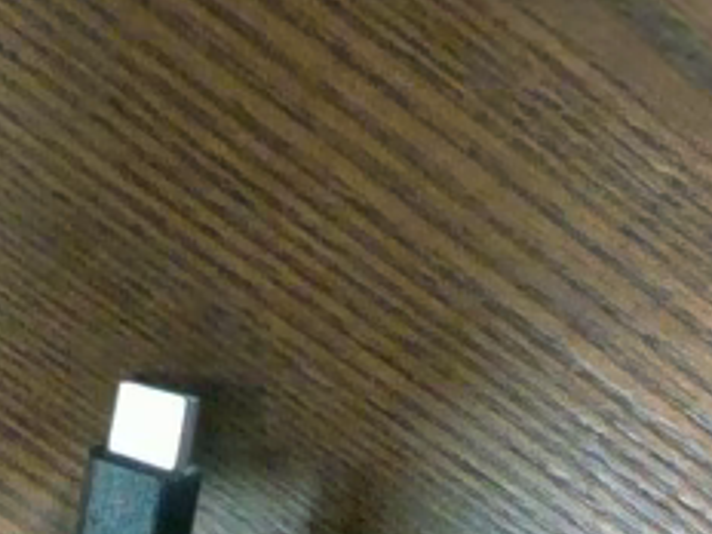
Does the charger at [133, 523] sit beyond the 16cm mark from the camera? Return a boolean.

False

Camera distance of the surface at [575, 409] (centimetres)? Reply in plain English.

From where the picture was taken, the surface at [575, 409] is about 9.8cm away.

If I drew a straight line from the surface at [339, 133] to the charger at [133, 523], how long would it be (centimetres)? Reply in plain English.

The segment joining the surface at [339, 133] and the charger at [133, 523] has a length of 3.9cm.

Compute the norm of the vector from the surface at [124, 372] to the surface at [575, 409]. Report lengths in centimetres. Reply in plain English.

The Euclidean distance from the surface at [124, 372] to the surface at [575, 409] measures 4.2cm.

How far away from the viewer does the surface at [464, 231] sit (centimetres)? Reply in plain English.

The range from the camera to the surface at [464, 231] is 9.2cm.

What's the straight distance from the surface at [38, 133] over to the surface at [437, 16] (centimetres)? Reply in plain English.

The direct distance between the surface at [38, 133] and the surface at [437, 16] works out to 3.6cm.

At what distance from the camera does the surface at [437, 16] appear (centimetres)? Reply in plain English.

Along the camera's viewing axis, the surface at [437, 16] is 8.7cm out.

From where this photo was taken, how far away is the surface at [38, 133] (centimetres)? Reply in plain English.

The surface at [38, 133] sits 8.5cm from the camera.

